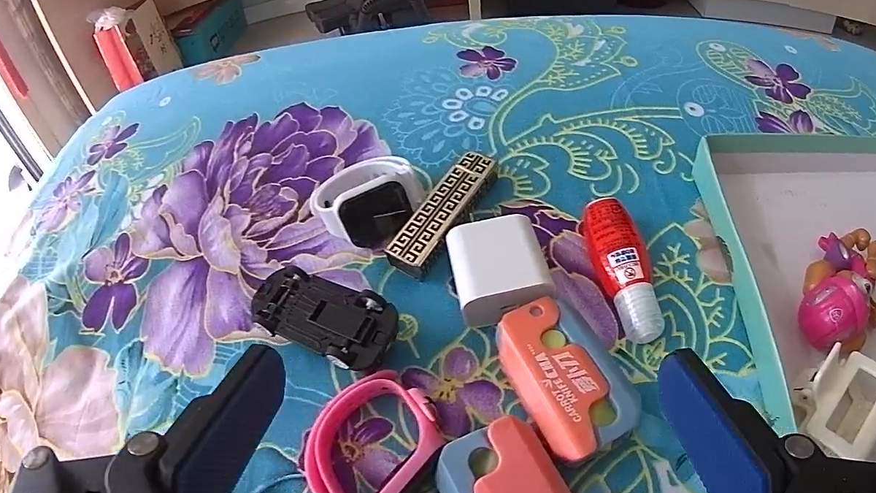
Q: Would you say the red tube at (619, 254) or the floral cloth is farther from the camera?
A: Probably the floral cloth.
Q: Judging by the image, how wide do you think the red tube at (619, 254) is? Give it in millimetres.
A: Approximately 26 millimetres.
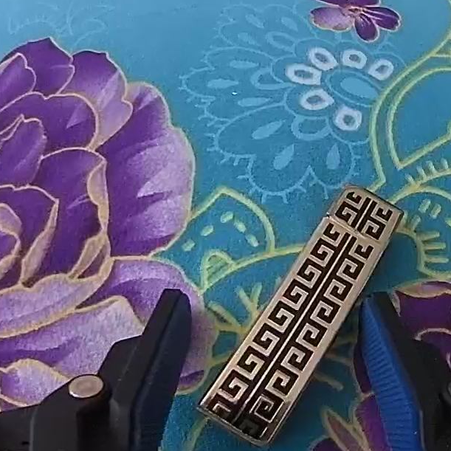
Q: Judging by the image, how wide do you think the patterned lighter is? Give it in millimetres.
A: Approximately 19 millimetres.
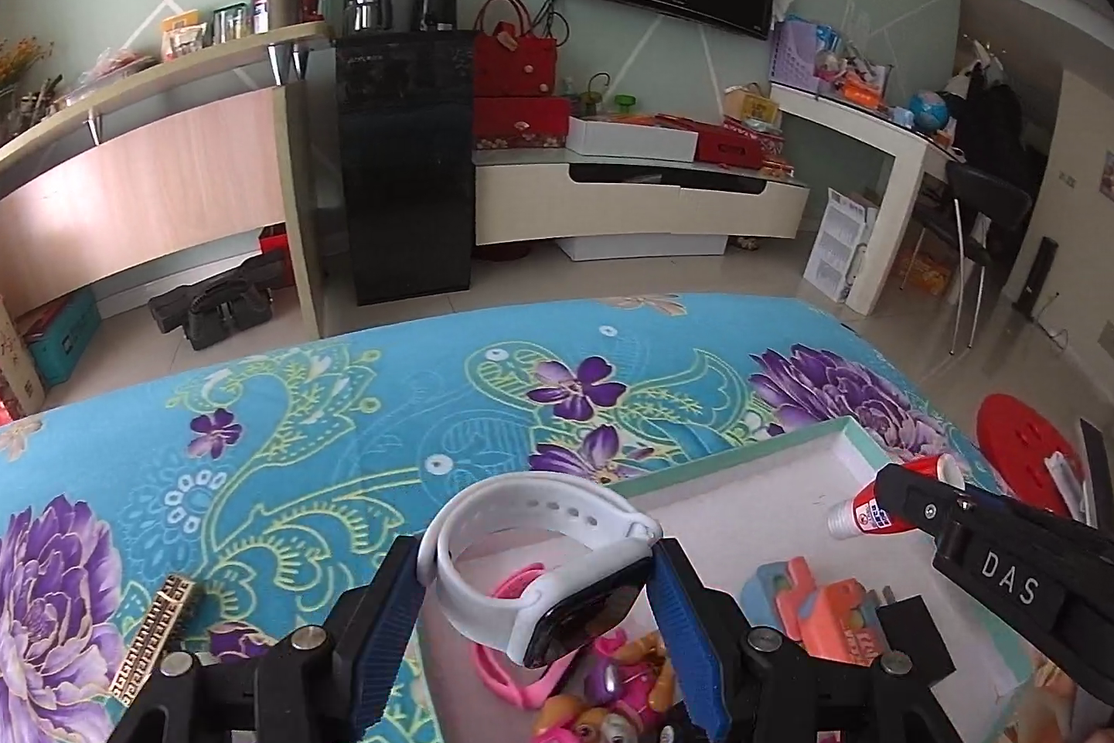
Q: Judging by the image, how wide do you think the white smartwatch is? Give it in millimetres.
A: Approximately 54 millimetres.
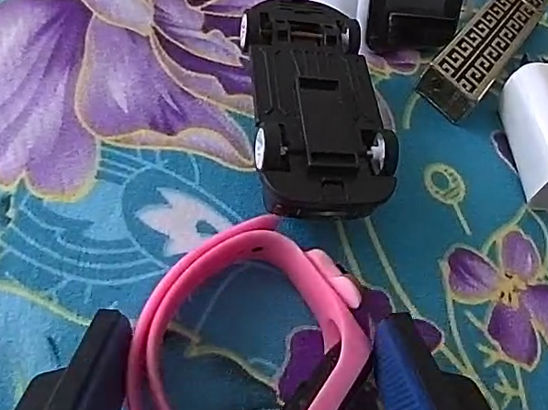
Q: Judging by the image, how wide do you think the black toy car is? Give it in millimetres.
A: Approximately 33 millimetres.
